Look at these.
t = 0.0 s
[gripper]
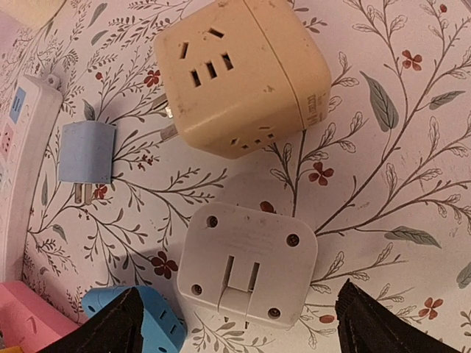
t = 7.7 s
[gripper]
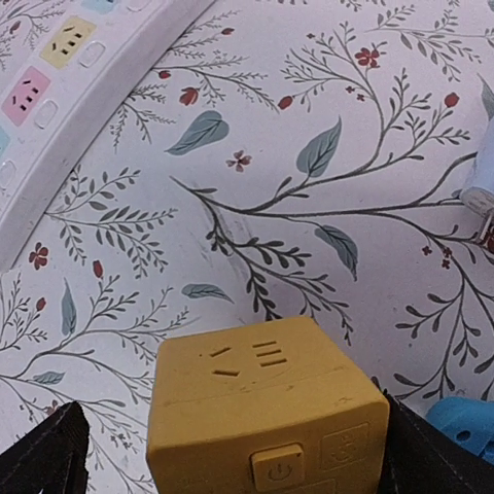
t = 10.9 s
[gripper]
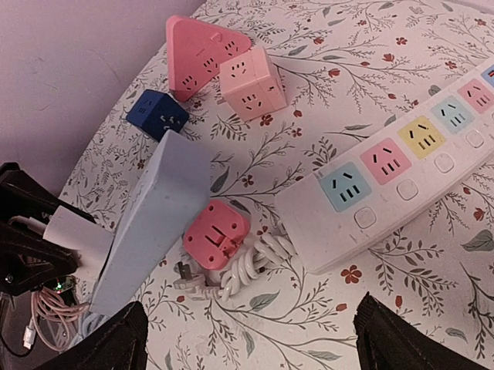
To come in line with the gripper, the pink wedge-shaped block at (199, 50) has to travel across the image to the right.
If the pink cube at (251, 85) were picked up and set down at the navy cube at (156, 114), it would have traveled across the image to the left.
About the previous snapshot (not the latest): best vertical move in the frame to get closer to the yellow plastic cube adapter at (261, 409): up
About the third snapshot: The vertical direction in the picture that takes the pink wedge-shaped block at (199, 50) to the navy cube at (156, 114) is down.
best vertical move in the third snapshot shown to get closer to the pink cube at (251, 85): up
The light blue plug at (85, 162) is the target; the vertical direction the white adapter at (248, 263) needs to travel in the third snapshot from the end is up.
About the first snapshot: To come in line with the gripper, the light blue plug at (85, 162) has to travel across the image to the right.
